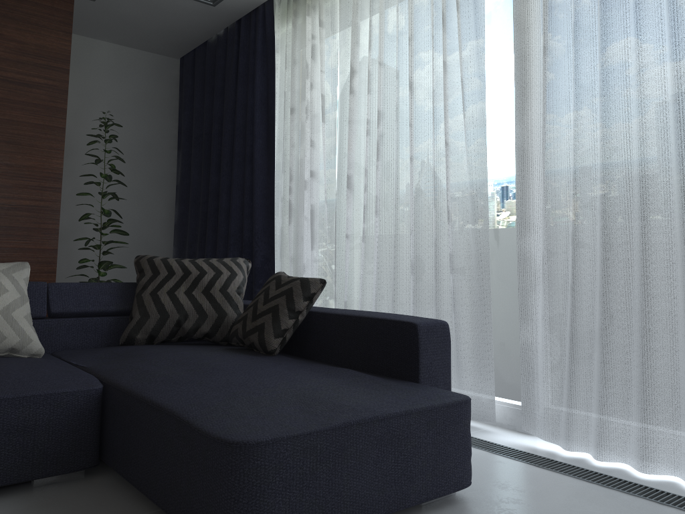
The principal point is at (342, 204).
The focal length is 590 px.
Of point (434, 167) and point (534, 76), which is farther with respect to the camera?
point (434, 167)

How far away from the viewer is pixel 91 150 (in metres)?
4.35

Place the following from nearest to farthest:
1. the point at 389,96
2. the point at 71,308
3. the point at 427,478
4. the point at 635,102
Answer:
the point at 427,478, the point at 635,102, the point at 71,308, the point at 389,96

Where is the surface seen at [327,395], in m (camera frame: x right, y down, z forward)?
(-0.04, 0.56, 1.72)

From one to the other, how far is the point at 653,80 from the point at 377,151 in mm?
1444

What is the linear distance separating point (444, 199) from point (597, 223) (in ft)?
2.64

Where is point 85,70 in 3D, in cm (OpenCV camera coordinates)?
(-210, -109, 481)

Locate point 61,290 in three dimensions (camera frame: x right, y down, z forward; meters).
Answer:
(-1.31, 0.40, 2.77)

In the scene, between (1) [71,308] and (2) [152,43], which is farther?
(2) [152,43]

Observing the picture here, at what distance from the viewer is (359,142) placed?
339 centimetres

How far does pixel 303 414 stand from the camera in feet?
5.14

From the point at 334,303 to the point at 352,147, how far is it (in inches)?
36.0

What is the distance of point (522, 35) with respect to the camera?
251 centimetres

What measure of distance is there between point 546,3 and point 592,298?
46.3 inches

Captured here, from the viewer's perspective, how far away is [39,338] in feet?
8.58

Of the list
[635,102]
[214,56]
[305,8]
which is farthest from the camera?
[214,56]

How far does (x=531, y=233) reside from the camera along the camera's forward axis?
2.43 metres

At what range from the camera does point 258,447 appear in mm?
1335

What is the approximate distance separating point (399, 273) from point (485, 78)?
3.48 ft

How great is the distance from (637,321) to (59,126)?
3.35 m

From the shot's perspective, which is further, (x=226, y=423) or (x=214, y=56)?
(x=214, y=56)

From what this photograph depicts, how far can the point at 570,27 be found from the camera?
239cm

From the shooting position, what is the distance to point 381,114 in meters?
3.21
